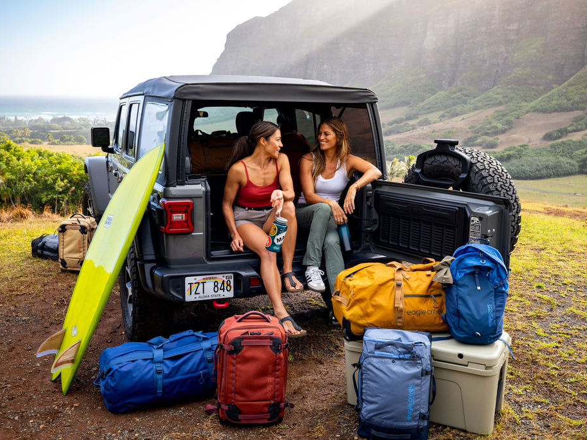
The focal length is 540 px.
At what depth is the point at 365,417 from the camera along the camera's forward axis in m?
2.85

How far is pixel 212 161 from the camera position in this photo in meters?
4.76

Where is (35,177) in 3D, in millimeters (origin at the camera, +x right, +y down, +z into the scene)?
(-5941, -981, 12605)

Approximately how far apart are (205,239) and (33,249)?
436 centimetres

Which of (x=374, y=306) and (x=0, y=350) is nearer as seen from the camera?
(x=374, y=306)

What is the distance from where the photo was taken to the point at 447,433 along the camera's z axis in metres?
2.97

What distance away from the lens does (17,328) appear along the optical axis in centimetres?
472

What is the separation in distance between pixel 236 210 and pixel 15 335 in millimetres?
2213

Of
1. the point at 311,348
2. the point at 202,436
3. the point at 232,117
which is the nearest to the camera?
the point at 202,436

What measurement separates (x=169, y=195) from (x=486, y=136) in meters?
76.3

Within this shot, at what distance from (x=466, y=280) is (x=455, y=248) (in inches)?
31.7

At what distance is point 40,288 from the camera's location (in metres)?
5.81

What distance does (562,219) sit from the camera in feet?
36.5

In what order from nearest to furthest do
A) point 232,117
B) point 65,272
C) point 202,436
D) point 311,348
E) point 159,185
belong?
1. point 202,436
2. point 159,185
3. point 311,348
4. point 232,117
5. point 65,272

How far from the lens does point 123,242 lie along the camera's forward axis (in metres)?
3.57

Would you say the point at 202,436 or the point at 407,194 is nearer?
the point at 202,436

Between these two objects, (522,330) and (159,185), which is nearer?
(159,185)

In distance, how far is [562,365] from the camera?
3.90m

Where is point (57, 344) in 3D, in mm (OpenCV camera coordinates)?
(-1692, 897, 3921)

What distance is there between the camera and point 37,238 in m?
7.59

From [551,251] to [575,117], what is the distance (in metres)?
76.4

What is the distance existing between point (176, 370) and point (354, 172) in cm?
211

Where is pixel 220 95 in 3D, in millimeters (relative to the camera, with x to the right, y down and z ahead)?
(-482, -821, 3569)
